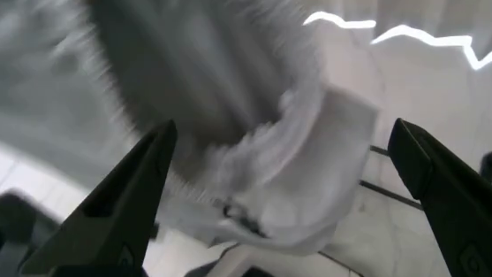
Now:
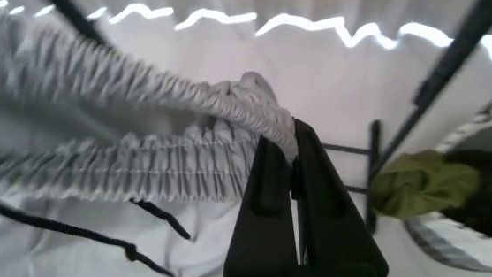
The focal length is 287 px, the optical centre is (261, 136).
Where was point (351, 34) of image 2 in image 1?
[480, 57]
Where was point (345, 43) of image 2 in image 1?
[472, 66]
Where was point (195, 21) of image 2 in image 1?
[312, 22]
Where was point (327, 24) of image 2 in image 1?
[452, 41]
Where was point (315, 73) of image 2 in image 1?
[429, 91]
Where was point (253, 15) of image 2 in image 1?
[373, 23]
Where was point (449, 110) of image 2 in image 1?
out of view
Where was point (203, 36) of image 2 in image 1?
[318, 37]
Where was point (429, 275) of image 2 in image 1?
out of view
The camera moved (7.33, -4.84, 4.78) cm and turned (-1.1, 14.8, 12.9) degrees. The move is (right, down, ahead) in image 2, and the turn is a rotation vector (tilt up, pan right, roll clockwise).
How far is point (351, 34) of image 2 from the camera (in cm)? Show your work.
Same point in image 1: (480, 57)
Lens distortion: too large to triangulate
Depth ≈ 120.0 cm
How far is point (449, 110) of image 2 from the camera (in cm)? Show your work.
Same point in image 1: out of view, so can't triangulate
Depth ≈ 104.5 cm
